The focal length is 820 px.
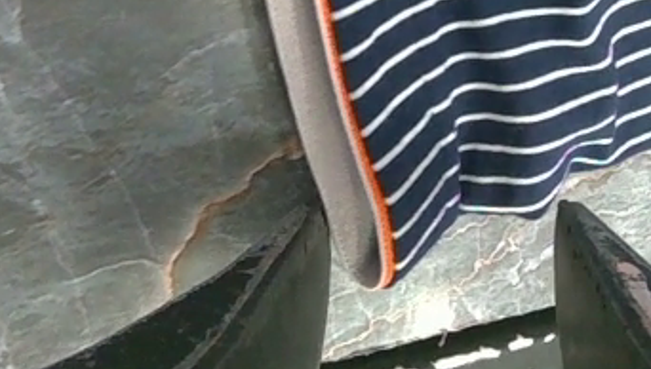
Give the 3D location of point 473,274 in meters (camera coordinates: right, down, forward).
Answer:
(0.032, 0.019, 0.177)

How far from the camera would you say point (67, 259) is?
0.138m

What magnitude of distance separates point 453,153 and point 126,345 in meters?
0.078

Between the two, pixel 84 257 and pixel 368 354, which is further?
pixel 368 354

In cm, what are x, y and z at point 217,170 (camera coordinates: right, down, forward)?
(-1.7, -0.3, 14.2)

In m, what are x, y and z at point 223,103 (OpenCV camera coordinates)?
(-0.016, -0.013, 0.138)

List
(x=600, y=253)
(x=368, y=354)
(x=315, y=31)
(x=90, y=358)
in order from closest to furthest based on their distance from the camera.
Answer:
(x=90, y=358) < (x=600, y=253) < (x=315, y=31) < (x=368, y=354)

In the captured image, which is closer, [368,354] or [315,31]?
[315,31]

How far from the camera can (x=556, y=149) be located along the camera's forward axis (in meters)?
0.153

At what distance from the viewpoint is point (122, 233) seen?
0.140 meters

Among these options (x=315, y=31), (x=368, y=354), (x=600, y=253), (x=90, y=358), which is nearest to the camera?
(x=90, y=358)

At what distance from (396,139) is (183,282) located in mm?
44

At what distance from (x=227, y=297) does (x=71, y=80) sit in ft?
0.147

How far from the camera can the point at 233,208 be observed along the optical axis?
0.481ft

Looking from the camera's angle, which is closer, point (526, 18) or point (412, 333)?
point (526, 18)

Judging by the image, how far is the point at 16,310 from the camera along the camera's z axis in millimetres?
138

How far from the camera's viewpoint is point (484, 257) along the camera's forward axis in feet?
0.579

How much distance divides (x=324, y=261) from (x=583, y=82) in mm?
59

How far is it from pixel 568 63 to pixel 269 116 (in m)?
0.056

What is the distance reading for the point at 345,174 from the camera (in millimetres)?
147

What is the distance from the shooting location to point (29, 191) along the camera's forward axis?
0.131 m

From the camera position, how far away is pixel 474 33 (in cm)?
14.2

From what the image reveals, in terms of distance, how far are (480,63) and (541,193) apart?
0.096 ft
